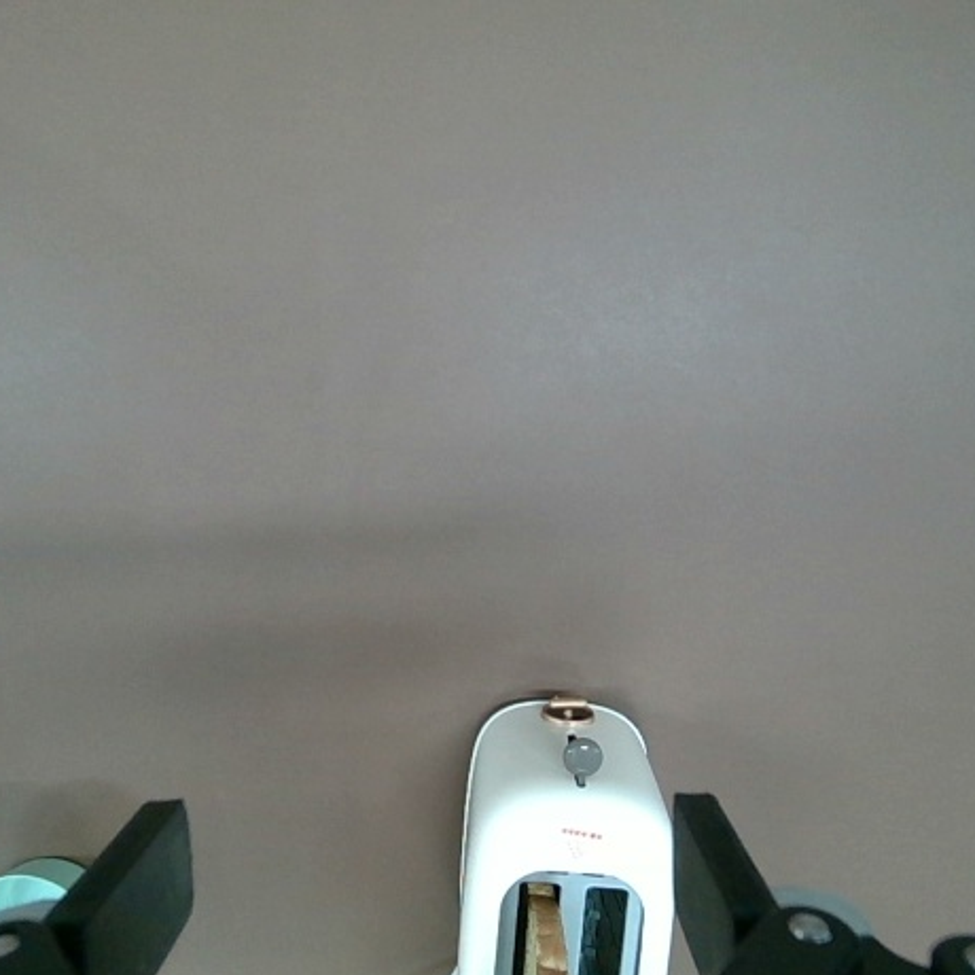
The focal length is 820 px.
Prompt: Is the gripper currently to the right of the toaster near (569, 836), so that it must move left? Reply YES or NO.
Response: NO

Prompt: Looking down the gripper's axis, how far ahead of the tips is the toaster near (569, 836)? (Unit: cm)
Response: 31.9 cm

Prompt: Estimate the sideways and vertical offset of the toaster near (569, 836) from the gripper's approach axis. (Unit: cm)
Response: right: 6.5 cm / down: 17.7 cm

